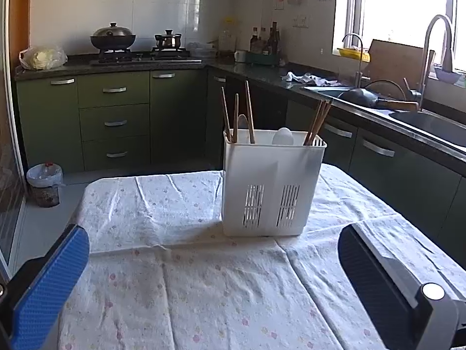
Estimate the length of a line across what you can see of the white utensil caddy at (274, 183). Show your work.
Actual span: about 13.7 cm
Endpoints: (223, 182), (316, 185)
Apparent span = sqrt((316 - 223)^2 + (185 - 182)^2) = 93 px
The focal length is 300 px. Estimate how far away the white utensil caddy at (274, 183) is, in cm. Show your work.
Distance = focal length * actual span / apparent span = 300 * 13.7 / 93 = 44.2 cm
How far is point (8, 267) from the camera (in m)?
1.046
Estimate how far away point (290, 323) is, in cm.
30.0
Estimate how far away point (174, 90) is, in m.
1.981
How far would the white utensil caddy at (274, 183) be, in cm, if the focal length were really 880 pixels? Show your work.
Distance = focal length * actual span / apparent span = 880 * 13.7 / 93 = 129.6 cm
